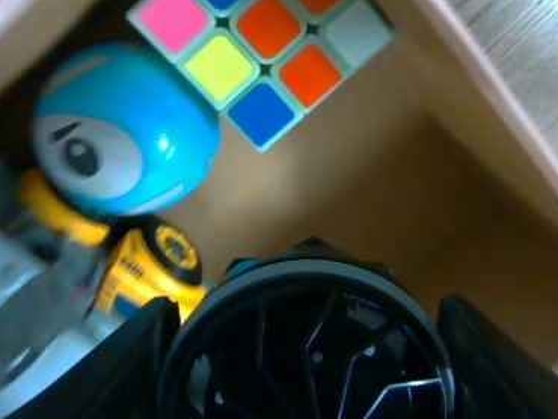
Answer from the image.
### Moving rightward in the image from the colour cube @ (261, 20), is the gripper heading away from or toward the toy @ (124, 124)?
away from

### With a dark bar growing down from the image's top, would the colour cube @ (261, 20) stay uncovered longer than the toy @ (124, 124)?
no

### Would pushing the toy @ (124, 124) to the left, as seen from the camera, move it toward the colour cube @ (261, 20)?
no

